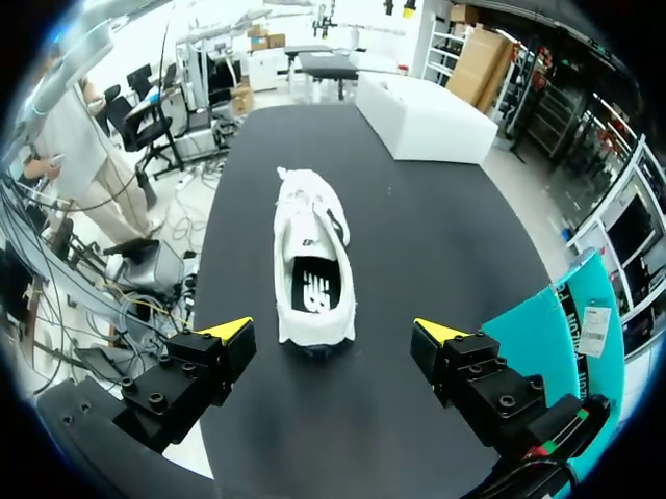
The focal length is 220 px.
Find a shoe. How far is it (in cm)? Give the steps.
Position in the image: (315, 298)
Endpoints: (273, 259), (346, 253)
Apparent size = sqrt((346 - 273)^2 + (259 - 253)^2) = 73 px
Physical size: about 7.8 cm
Distance = focal length * physical size / apparent size = 220 * 7.8 / 73 = 23.5 cm
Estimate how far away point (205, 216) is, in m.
1.325
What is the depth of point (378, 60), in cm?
118.9
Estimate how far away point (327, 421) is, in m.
0.200
